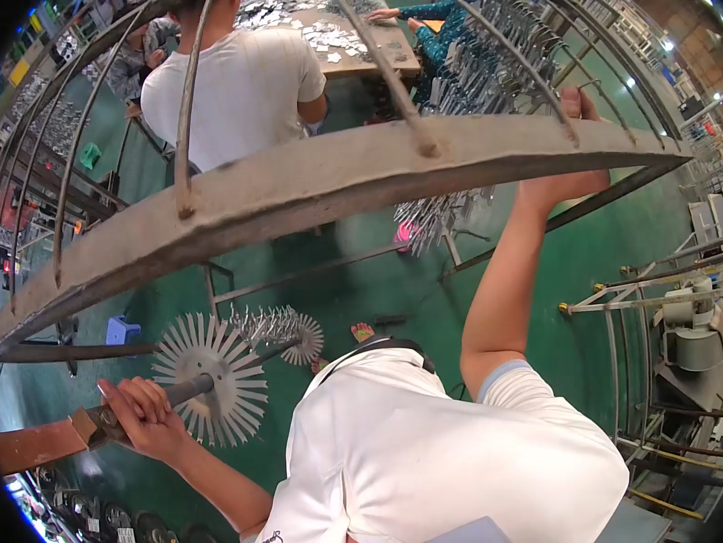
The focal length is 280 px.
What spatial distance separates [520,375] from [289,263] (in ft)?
4.733

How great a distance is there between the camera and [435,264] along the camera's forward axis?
1.604m

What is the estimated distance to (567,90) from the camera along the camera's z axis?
0.157 meters

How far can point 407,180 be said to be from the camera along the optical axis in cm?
10.6

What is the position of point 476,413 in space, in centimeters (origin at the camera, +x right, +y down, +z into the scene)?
(9.9, 12.6, 20.6)

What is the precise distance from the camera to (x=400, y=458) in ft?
0.617

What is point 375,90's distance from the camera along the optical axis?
4.157 ft

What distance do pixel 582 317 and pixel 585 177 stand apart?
6.596 ft

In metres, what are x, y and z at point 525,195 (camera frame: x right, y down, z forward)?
(0.167, -0.078, 0.241)

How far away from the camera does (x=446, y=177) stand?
0.112 m

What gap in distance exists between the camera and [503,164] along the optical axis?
112mm

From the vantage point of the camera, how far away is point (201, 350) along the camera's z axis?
0.357m

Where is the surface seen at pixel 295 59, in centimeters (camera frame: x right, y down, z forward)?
(-14.9, -45.4, 45.8)

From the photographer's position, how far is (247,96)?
1.509 feet
